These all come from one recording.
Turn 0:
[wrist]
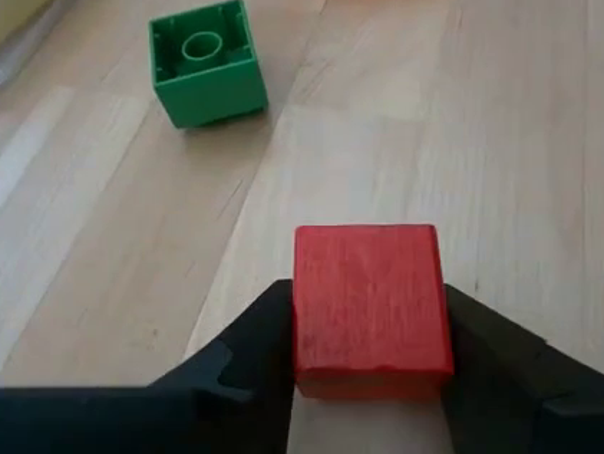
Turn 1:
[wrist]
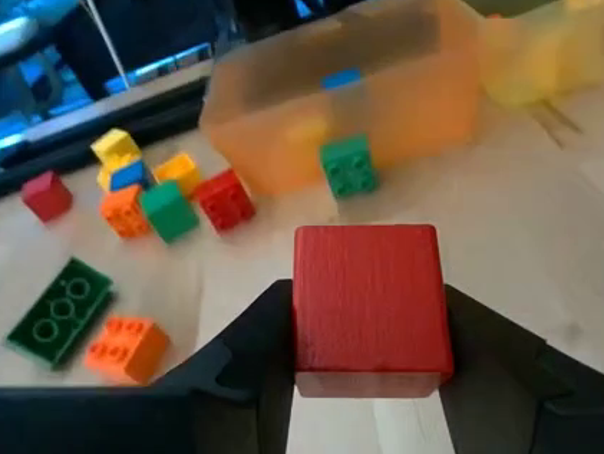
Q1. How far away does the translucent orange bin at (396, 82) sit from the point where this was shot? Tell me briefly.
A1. Roughly 28.6 cm from the viewpoint.

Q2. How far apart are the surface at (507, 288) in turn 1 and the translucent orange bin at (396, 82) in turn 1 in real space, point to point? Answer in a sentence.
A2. It comes to 14.1 cm.

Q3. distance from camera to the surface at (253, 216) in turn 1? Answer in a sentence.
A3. The camera is 33.1 cm from the surface at (253, 216) in turn 1.

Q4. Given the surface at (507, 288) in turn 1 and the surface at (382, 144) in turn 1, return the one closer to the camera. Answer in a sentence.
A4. The nearer one is the surface at (507, 288) in turn 1.

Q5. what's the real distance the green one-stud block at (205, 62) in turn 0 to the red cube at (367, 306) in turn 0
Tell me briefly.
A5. Somewhere around 9.5 cm.

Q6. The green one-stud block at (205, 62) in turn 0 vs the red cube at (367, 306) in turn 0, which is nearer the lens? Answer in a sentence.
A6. Pretty sure it's the red cube.

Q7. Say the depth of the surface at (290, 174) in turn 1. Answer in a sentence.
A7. I'd say 33.0 cm.

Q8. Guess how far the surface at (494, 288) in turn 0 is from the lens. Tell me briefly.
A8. Estimated at 11.7 cm.

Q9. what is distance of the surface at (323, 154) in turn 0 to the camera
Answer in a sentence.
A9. The depth is 14.5 cm.

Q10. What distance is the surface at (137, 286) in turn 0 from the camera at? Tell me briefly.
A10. 13.1 cm, roughly.

